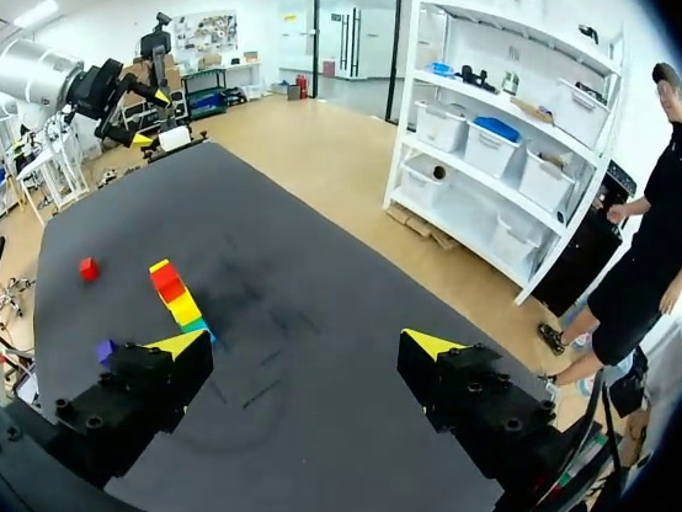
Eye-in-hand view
From where the picture was taken, the spot at pixel (134, 172) is about 0.61 meters away.
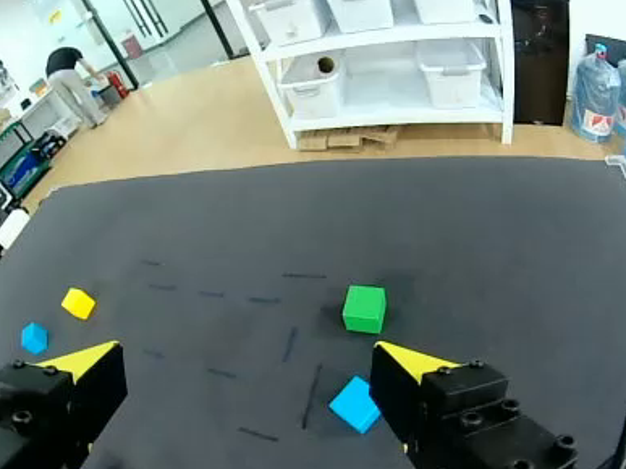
From where the picture was taken, the spot at pixel (346, 190) is about 0.41 meters away.
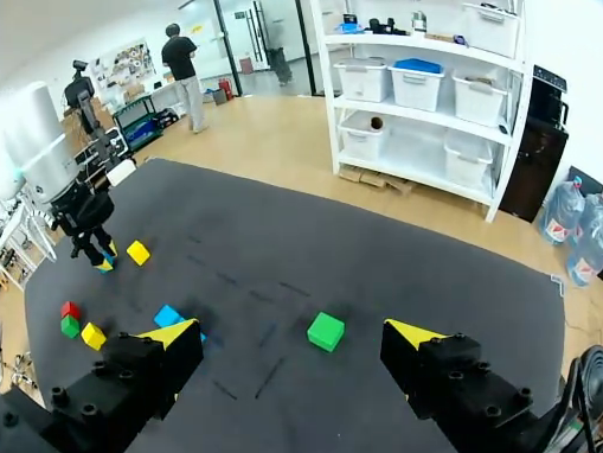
From where the picture was taken, the green cube at (325, 331) is about 0.25 meters away.
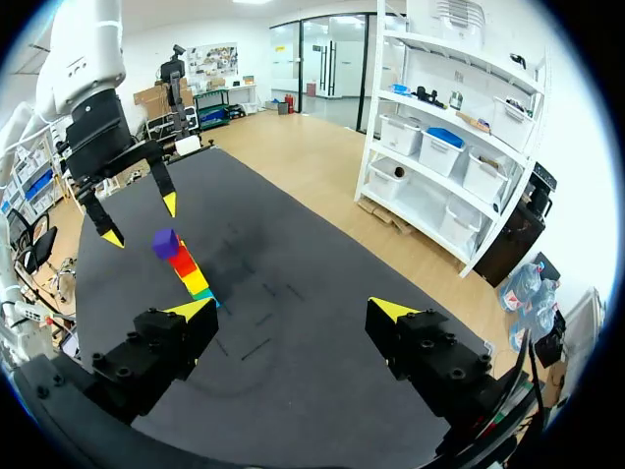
From where the picture was taken, the spot at pixel (274, 233) is about 0.46 meters away.
